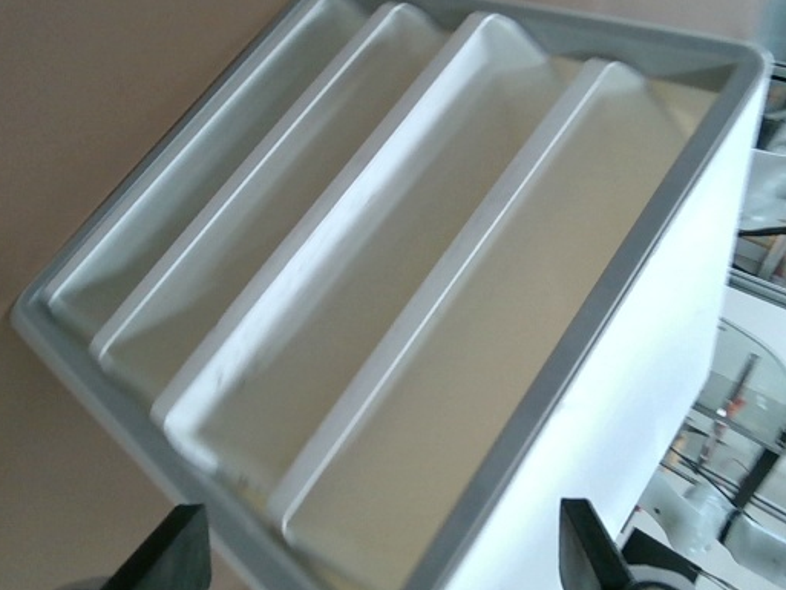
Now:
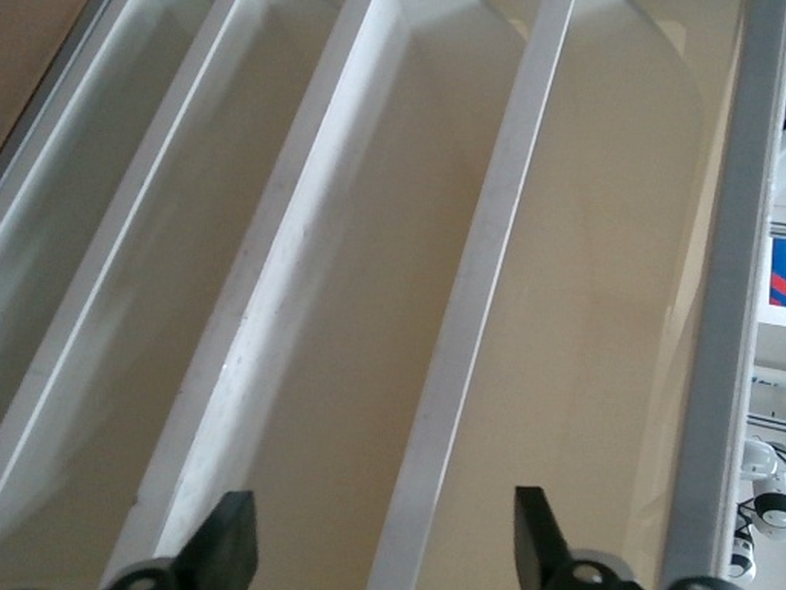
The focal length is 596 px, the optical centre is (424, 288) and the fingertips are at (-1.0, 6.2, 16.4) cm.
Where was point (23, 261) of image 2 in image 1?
[194, 171]
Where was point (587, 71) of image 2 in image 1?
[608, 133]
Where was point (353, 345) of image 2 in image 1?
[385, 285]
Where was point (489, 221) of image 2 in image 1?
[482, 219]
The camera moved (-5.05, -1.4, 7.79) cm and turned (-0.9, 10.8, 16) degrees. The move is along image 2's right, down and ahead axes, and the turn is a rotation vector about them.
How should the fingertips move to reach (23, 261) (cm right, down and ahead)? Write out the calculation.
Same point in image 1: (194, 171)
Lens distortion: small
Corrected for the turn = (194, 171) rotated by (0.9, -10.8, -16) degrees = (25, 241)
Parallax in y = 241 − 261 = -20 px
Pixels from centre = 241 − 288 = -47 px
Depth = (focal length × move down − pixels from centre × move ahead) / parallax = (596 × (-1.4) − (-47) × 7.79) / (-20) = (-834.4 − (-366.13)) / (-20) = -468.27 / (-20) = 23.4 cm
Right of the camera ≈ -15.9 cm
Down from the camera ≈ -1.1 cm
From the fingertips = (right, down, depth) − fingertips = (-15.9, -1.1, 23.4) − (-1.0, 6.2, 16.4) = (-14.9, -7.3, 7.0) cm
Would the fingertips close on that exact spot? no
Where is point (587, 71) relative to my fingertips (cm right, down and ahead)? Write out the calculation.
Same point in image 1: (608, 133)
Lens distortion: small
Corrected for the turn = (608, 133) rotated by (0.9, -10.8, -16) degrees = (443, 100)
Parallax in x = 443 − 587 = -144 px
Pixels from centre = 443 − 424 = 19 px
Depth = (focal length × move right − pixels from centre × move ahead) / parallax = (596 × (-5.05) − 19 × 7.79) / (-144) = (-3009.8 − 148.01) / (-144) = -3157.81 / (-144) = 21.9 cm
Right of the camera = (x − centre x) × depth / focal length = (587 − 424) × 21.9 / 596 = 6.0 cm
Down from the camera = (y − centre y) × depth / focal length = (71 − 288) × 21.9 / 596 = -8.0 cm
From the fingertips = (right, down, depth) − fingertips = (6.0, -8.0, 21.9) − (-1.0, 6.2, 16.4) = (7.0, -14.2, 5.5) cm
Would the fingertips close on that exact spot? no
